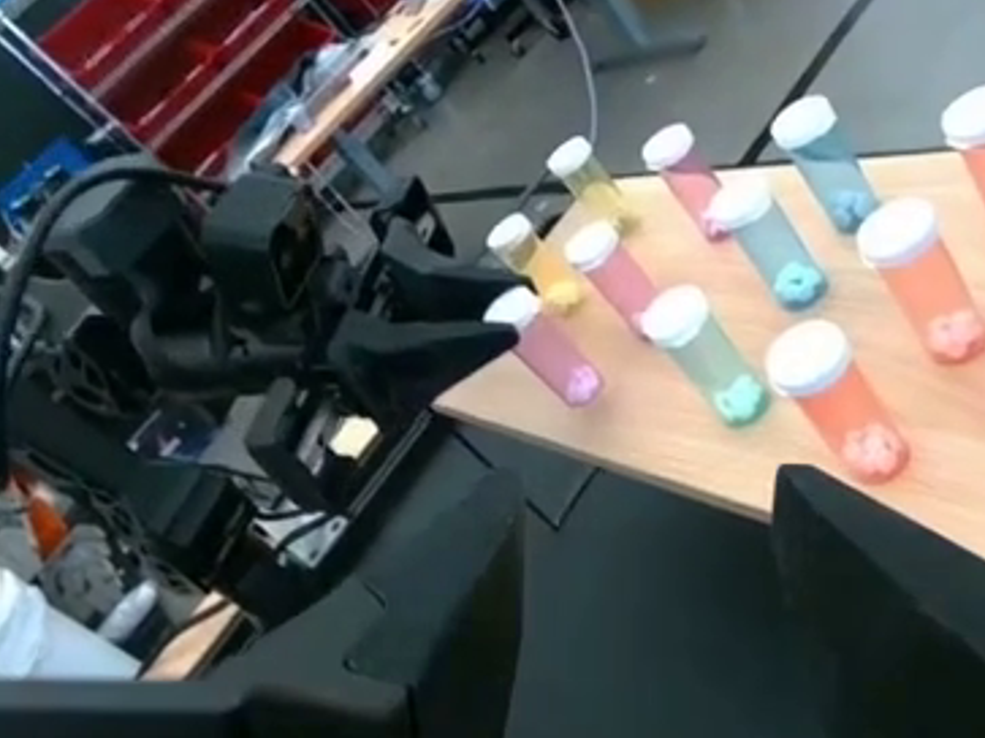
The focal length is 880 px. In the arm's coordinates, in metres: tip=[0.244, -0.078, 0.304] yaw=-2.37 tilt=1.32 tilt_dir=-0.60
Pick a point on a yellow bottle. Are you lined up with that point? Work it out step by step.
Yellow bottle: pixel (519, 248)
Going straight down, the gripper lands: below the image
Error right in the image ≈ -0.140 m
Error up in the image ≈ 0.345 m
Image right, in the arm's axes = (cos(yaw), sin(yaw)) = (cos(-2.37), sin(-2.37)) = (-0.717, -0.697)
Image up, in the arm's axes = (-sin(yaw), cos(yaw)) = (0.697, -0.717)
Move = error right · image right + error up · image up = -0.140 · (-0.717, -0.697) + 0.345 · (0.697, -0.717) = (0.341, -0.150) m
New position = tip + move = (0.244, -0.078) + (0.341, -0.150) = (0.585, -0.228) m
Distance to move = √(0.341² + (-0.150)²) = 0.373 m
Lined up (within 0.02 m)? 0.373 ≥ 0.02, so no
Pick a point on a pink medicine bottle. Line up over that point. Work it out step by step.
Pink medicine bottle: pixel (983, 123)
Going straight down, the gripper lands: below the image
Error right in the image ≈ 0.079 m
Error up in the image ≈ 0.213 m
Image right, in the arm's axes = (cos(yaw), sin(yaw)) = (cos(-2.37), sin(-2.37)) = (-0.717, -0.697)
Image up, in the arm's axes = (-sin(yaw), cos(yaw)) = (0.697, -0.717)
Move = error right · image right + error up · image up = 0.079 · (-0.717, -0.697) + 0.213 · (0.697, -0.717) = (0.092, -0.208) m
New position = tip + move = (0.244, -0.078) + (0.092, -0.208) = (0.336, -0.286) m
Distance to move = √(0.092² + (-0.208)²) = 0.227 m
Lined up already (within 0.02 m)? 0.227 ≥ 0.02, so no
